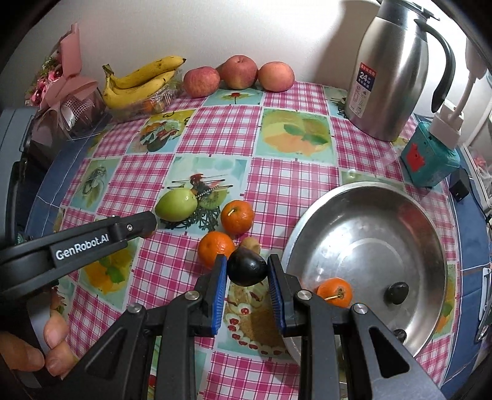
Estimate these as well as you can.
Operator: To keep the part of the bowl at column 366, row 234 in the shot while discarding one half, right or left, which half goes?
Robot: left
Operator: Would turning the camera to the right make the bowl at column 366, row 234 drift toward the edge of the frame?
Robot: no
